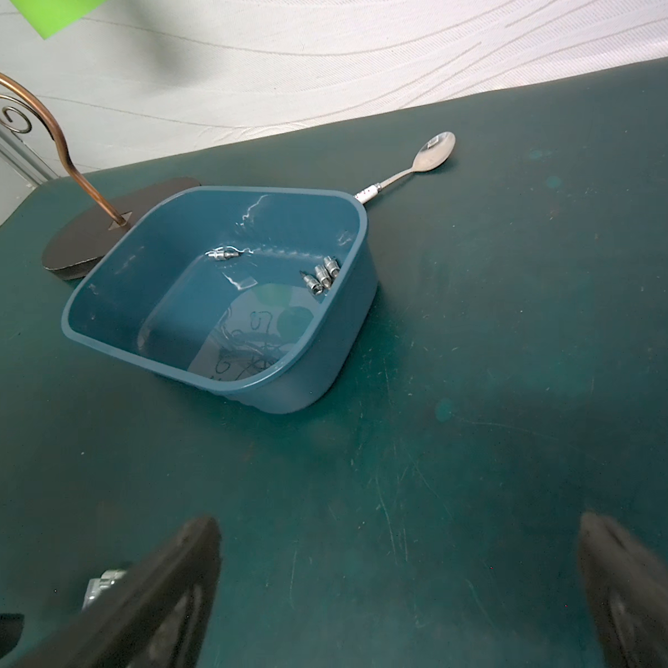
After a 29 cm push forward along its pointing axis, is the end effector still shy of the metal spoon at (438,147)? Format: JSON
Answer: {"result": true}
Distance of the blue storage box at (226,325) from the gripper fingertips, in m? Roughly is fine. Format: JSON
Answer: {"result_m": 0.29}
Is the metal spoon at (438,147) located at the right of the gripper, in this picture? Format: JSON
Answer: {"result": true}
